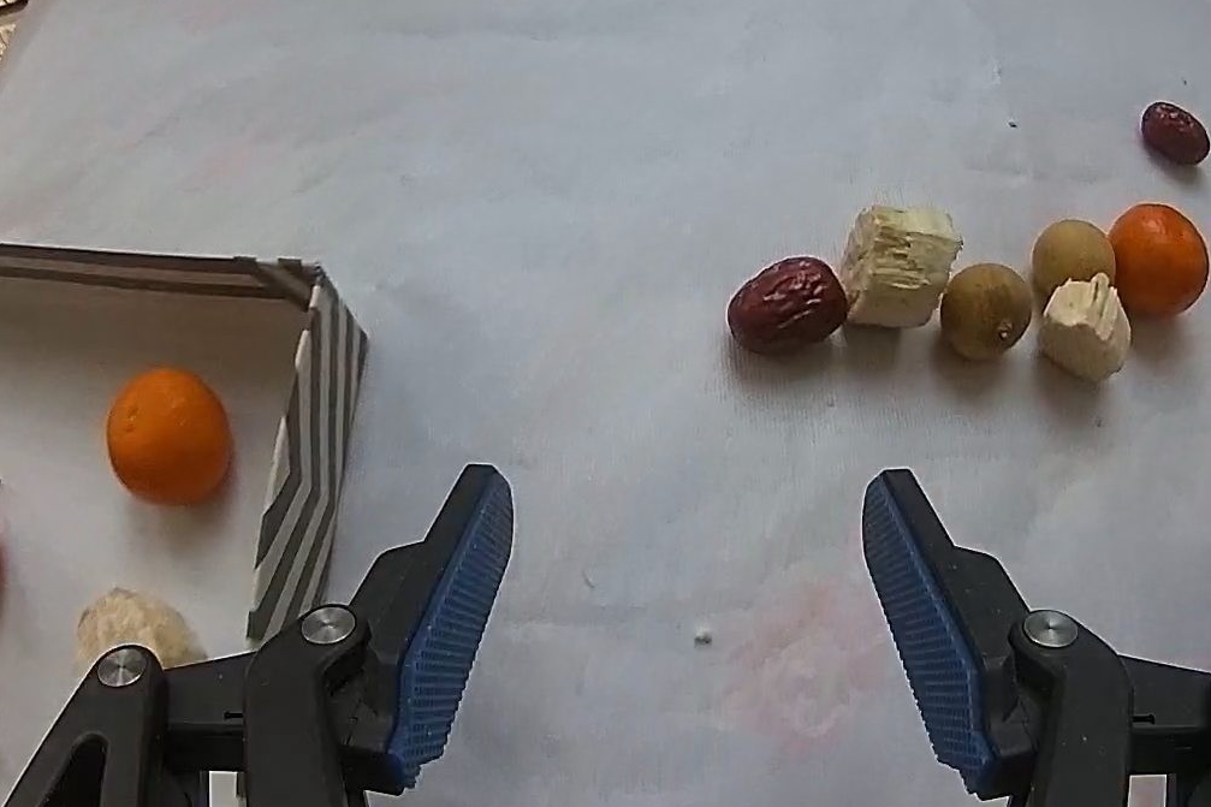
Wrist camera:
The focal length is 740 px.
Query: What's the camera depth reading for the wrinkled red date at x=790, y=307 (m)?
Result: I'd say 0.167 m.
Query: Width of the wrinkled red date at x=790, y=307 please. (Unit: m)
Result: Just about 0.028 m.
